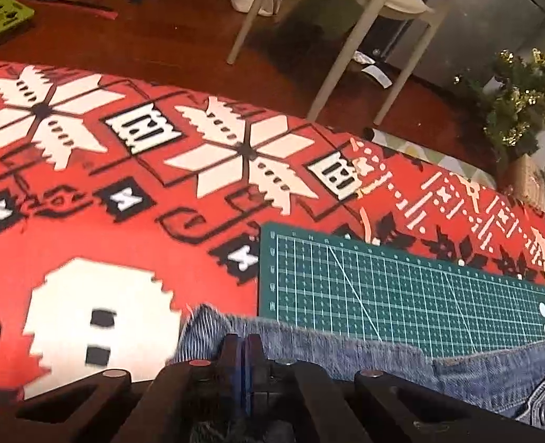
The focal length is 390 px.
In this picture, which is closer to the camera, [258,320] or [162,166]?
[258,320]

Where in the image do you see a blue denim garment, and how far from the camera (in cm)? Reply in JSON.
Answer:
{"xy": [376, 352], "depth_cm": 18.7}

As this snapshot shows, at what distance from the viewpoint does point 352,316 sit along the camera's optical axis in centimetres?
20.3

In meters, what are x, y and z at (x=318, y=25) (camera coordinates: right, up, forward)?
(0.166, 0.671, 1.216)

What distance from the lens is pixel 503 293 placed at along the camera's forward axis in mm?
265

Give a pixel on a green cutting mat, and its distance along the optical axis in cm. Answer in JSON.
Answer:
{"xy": [402, 287], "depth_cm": 22.7}

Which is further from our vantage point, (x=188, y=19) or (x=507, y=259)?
(x=188, y=19)

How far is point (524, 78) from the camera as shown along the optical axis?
115.6cm

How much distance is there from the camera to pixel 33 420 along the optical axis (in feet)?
0.210

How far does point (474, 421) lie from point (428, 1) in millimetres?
1485

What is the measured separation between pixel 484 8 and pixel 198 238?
1.518 m

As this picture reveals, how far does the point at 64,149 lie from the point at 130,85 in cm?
6.6

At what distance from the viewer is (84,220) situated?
0.578 feet

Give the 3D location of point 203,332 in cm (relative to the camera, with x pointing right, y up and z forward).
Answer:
(-2.8, -4.5, 15.4)

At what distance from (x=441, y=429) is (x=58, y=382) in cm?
14.3

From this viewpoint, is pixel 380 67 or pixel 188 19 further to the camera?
pixel 380 67

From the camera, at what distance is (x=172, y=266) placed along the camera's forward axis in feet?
0.596

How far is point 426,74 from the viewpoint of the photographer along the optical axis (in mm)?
1463

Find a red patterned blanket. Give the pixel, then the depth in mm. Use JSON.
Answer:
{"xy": [60, 202], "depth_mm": 176}

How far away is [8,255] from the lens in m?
0.151
